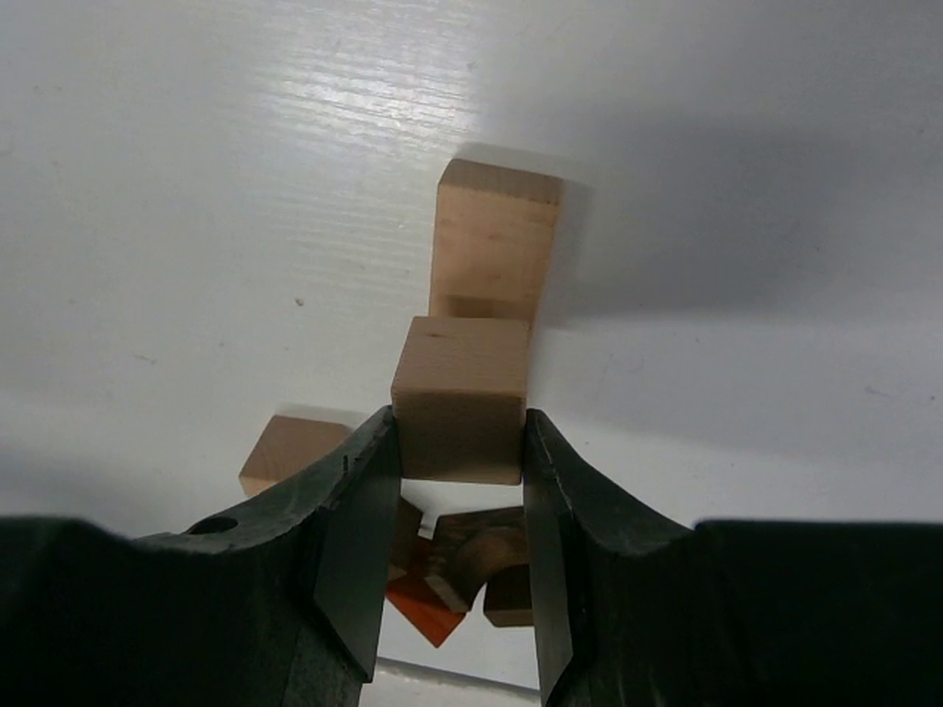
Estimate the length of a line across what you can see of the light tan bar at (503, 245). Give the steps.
True span ≈ 3.0 cm
Edges: (433, 235), (551, 253)
Span in the image = √((551 − 433)² + (253 − 235)²) = 119 px
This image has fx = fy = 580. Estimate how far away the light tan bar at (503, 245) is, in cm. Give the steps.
Distance from the camera = focal length × true span ÷ span in the image = 580 × 3.0 ÷ 119 = 14.6 cm
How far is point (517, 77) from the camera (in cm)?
13.2
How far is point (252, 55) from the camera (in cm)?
13.8
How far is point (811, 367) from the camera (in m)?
0.171
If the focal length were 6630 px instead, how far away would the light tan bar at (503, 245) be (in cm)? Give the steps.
Distance from the camera = focal length × true span ÷ span in the image = 6630 × 3.0 ÷ 119 = 167.1 cm
